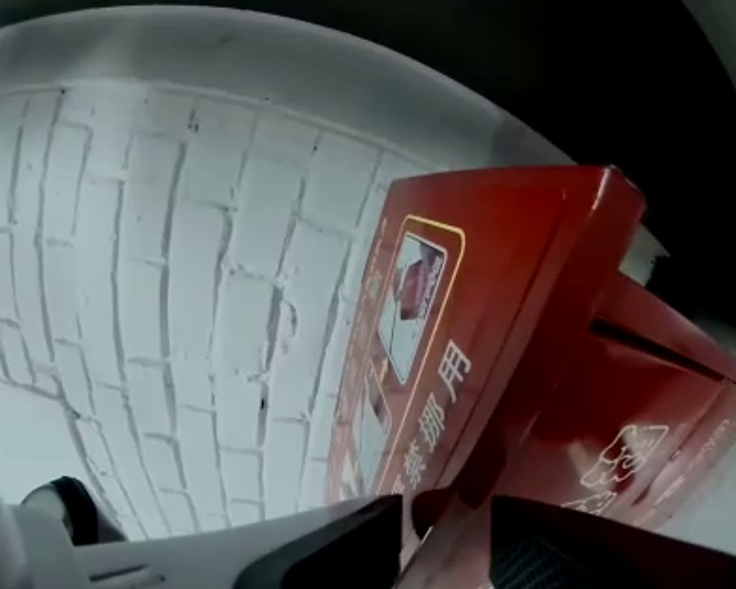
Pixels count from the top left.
**Question:** how far pixel (371,142) from pixel (275,232)
Answer in metres.
**Answer:** 0.122m.

**Question:** Give me the range from the camera to pixel (260,183). Answer in metres.
**Answer:** 0.275m.

**Question:** Length of the straight line joining pixel (277,181) and pixel (209,245)? Answer in metres.
**Answer:** 0.090m.

**Question:** Say the depth of pixel (277,181). Answer in metres.
**Answer:** 0.276m.

